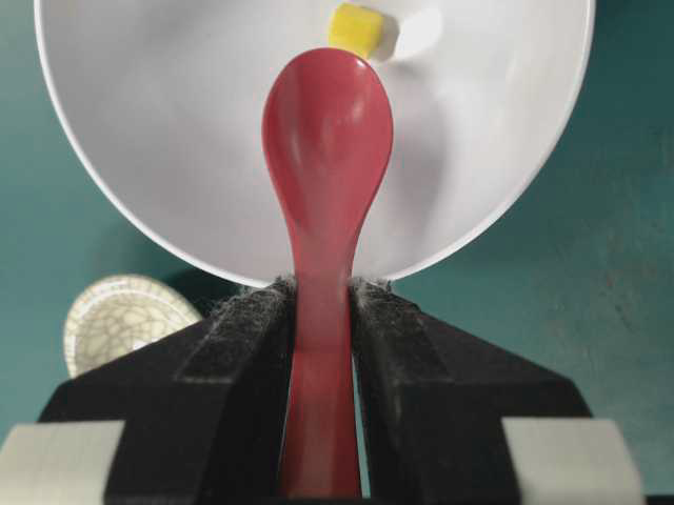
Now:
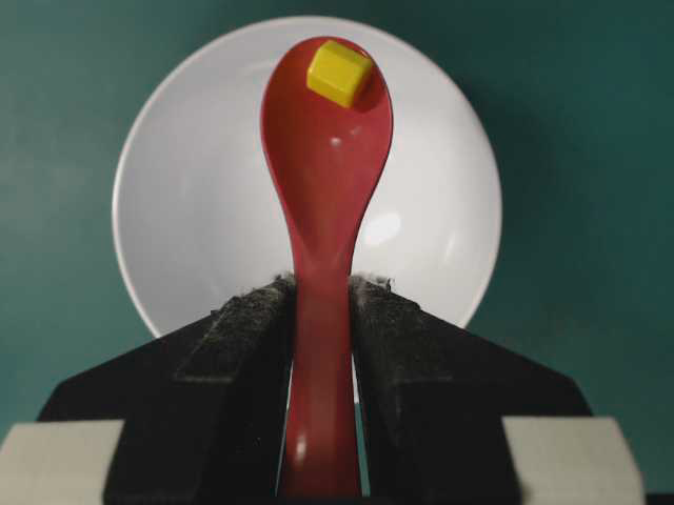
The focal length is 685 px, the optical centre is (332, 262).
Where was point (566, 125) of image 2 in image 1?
out of view
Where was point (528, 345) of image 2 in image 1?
[646, 141]
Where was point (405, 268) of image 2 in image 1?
[476, 40]
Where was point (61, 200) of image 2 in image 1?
out of view
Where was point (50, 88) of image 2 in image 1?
out of view
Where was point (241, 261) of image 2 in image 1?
[243, 42]
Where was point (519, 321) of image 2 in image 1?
[637, 108]
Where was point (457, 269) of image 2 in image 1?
[556, 38]
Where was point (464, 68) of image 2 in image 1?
out of view
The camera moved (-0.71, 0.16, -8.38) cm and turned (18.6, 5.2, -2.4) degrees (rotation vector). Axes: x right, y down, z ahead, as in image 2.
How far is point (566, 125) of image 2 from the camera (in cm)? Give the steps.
In image 1: out of view, so can't triangulate
Estimated depth ≈ 33.0 cm
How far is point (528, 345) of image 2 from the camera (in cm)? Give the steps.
In image 1: (646, 141)
Lens distortion: small
Corrected for the turn = (646, 141) rotated by (-18.6, -5.2, 2.4) degrees = (573, 377)
Shift in x = 573 − 528 = 45 px
Pixels from centre = 573 − 332 = 241 px
Depth = (focal length × move right − pixels from centre × move ahead) ÷ shift = (685 × (-0.71) − 241 × (-8.38)) ÷ 45 = (-486.35 − (-2019.58)) ÷ 45 = 1533.23 ÷ 45 = 34.1 cm
